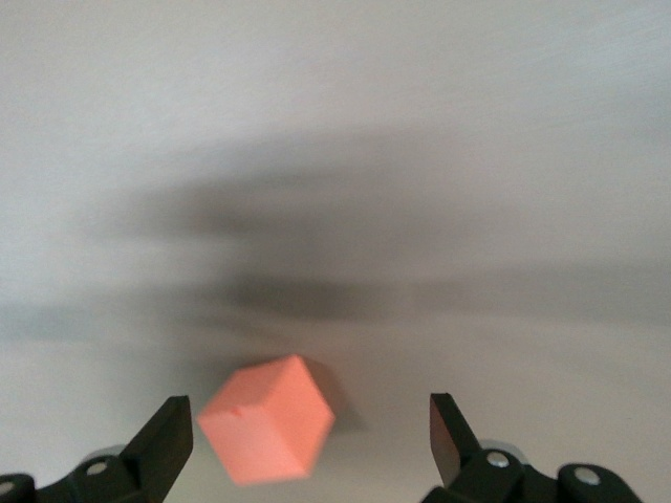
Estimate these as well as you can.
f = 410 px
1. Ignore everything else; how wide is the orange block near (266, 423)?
The orange block near (266, 423): about 0.081 metres.
